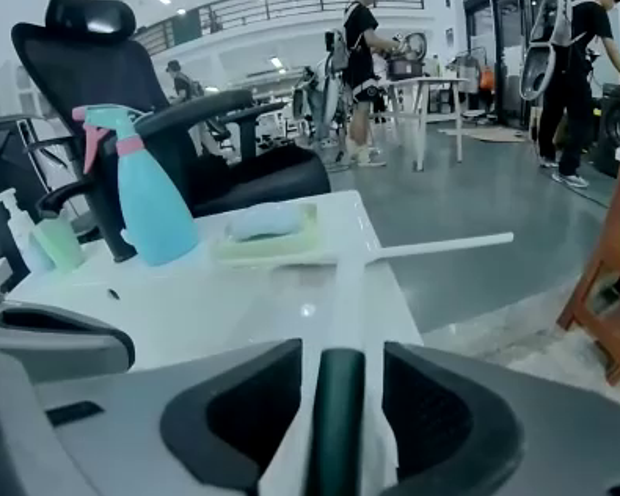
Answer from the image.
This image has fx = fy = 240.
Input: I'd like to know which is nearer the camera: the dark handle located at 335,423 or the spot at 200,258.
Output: The dark handle located at 335,423
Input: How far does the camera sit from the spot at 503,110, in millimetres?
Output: 3060 mm
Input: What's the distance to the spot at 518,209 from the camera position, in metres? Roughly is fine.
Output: 1.05 m
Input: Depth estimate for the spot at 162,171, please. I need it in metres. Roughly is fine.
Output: 0.26 m
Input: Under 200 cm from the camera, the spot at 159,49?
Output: No
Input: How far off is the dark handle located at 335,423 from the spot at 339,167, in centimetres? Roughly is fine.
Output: 242 cm
